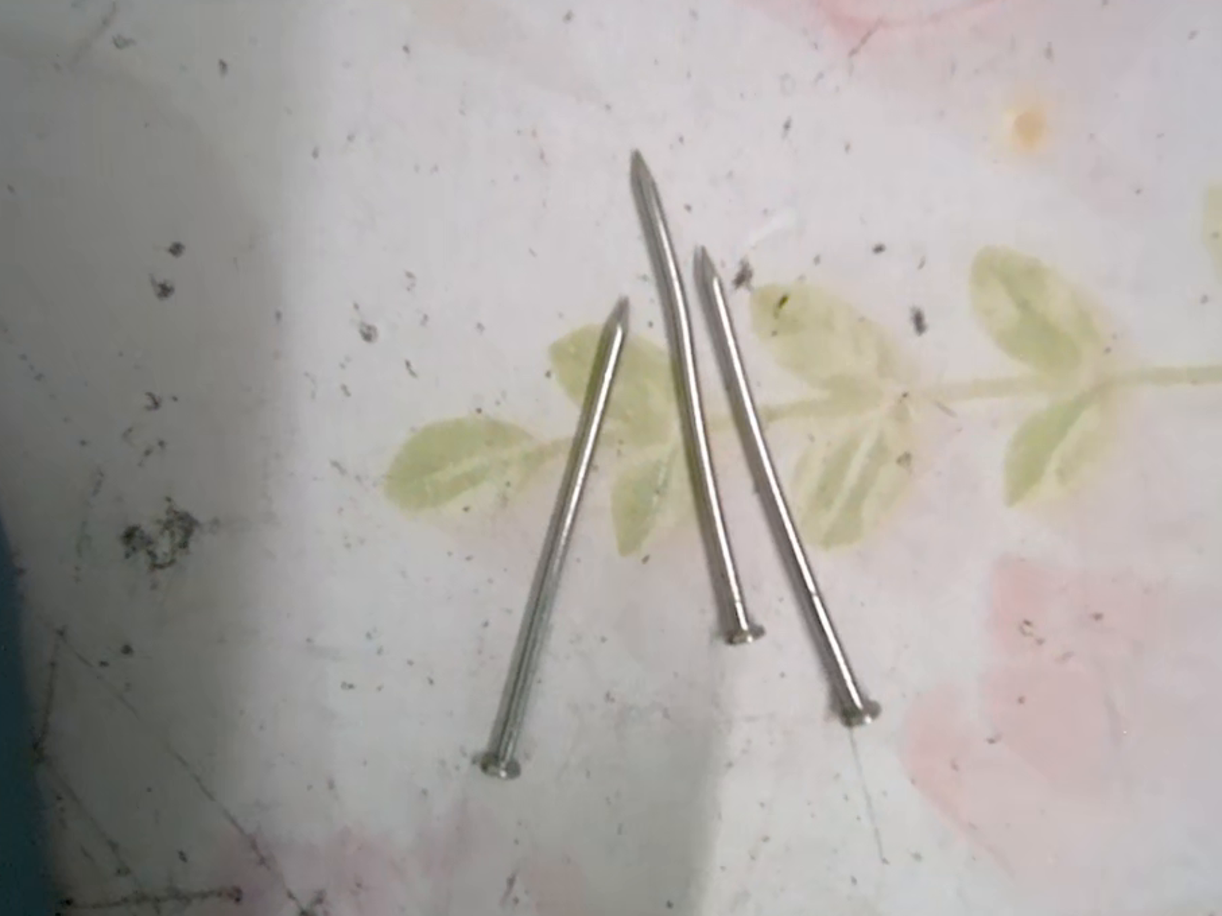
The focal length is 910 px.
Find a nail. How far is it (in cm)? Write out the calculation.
Location: (853, 703)
Edges: (699, 281), (863, 722)
Span in pixels = √((863 − 699)² + (722 − 281)²) = 471 px
Real span ≈ 7.2 cm
Distance from the camera = focal length × real span / span in pixels = 910 × 7.2 / 471 = 13.9 cm
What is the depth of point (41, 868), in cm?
14.9
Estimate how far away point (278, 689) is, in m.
0.154
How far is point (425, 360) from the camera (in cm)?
14.9
